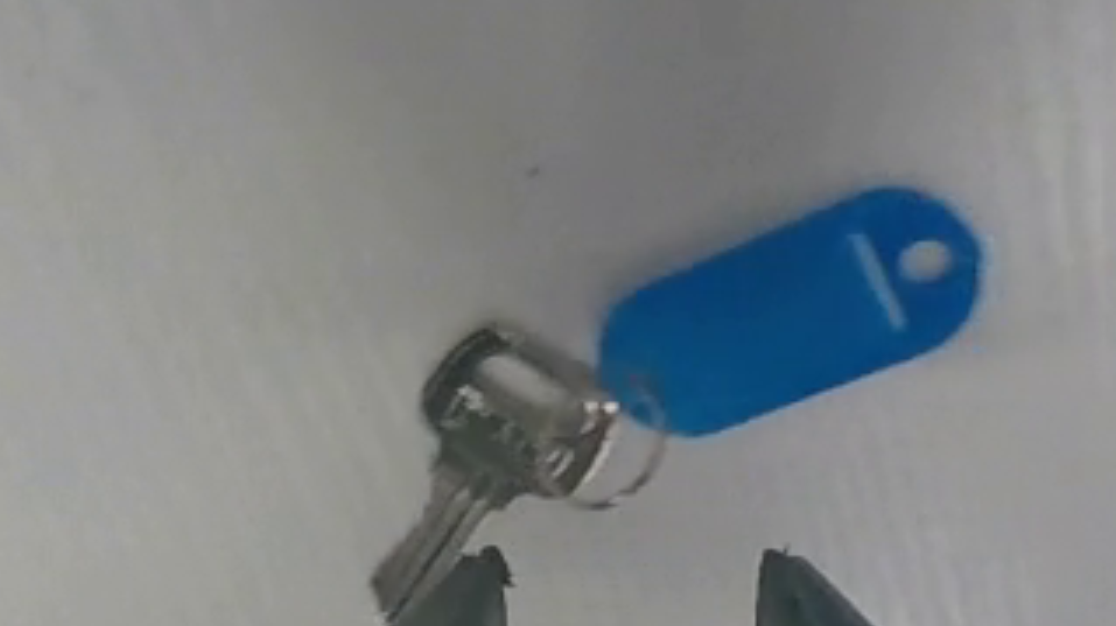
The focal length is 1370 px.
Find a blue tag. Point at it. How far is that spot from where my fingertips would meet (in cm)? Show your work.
Where the fingertips would meet: at (628, 581), depth ≈ 14.9 cm
Blue tag: at (827, 299), depth ≈ 16.3 cm
Forward = object depth - fingertip depth = 16.3 - 14.9 = 1.4 cm
Right of the fingertips ≈ 2.4 cm
Down from the fingertips ≈ -3.2 cm
Straight-line distance = √(forward² + right² + down²) = √(1.4² + 2.4² + (-3.2)²) = 4.2 cm
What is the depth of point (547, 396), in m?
0.18
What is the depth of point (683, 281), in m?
0.17
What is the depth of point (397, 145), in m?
0.16
